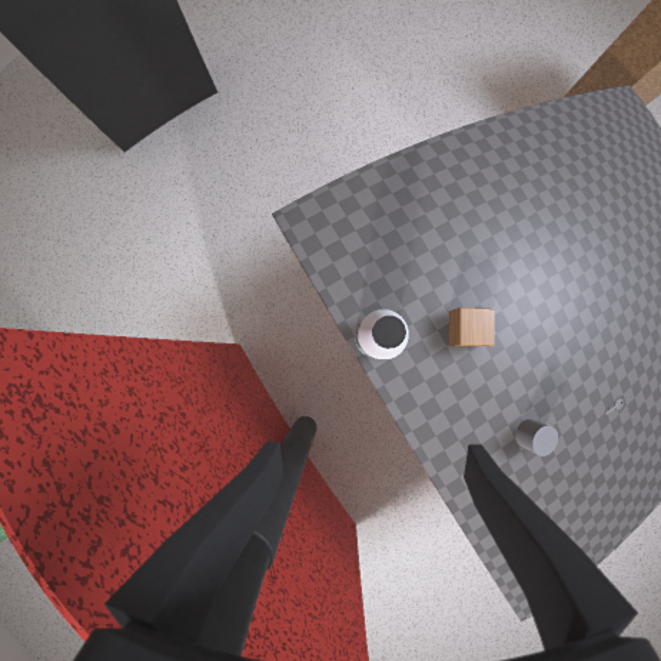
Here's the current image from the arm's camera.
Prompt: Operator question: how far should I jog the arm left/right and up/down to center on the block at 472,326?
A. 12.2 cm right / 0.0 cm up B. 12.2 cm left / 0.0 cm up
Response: A.

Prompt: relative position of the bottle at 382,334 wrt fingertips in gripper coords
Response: 0.6 cm right / 1.2 cm up / 18.8 cm forward

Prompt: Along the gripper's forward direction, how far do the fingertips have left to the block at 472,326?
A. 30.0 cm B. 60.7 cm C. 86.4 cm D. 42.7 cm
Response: A.

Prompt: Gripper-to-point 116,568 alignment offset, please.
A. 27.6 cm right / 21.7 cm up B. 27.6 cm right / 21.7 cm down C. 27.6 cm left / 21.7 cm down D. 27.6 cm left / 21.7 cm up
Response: C.

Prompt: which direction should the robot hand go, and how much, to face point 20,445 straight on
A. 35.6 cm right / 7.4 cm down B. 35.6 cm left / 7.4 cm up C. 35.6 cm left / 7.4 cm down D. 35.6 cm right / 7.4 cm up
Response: C.

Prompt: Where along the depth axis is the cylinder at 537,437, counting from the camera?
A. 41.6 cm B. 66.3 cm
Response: A.

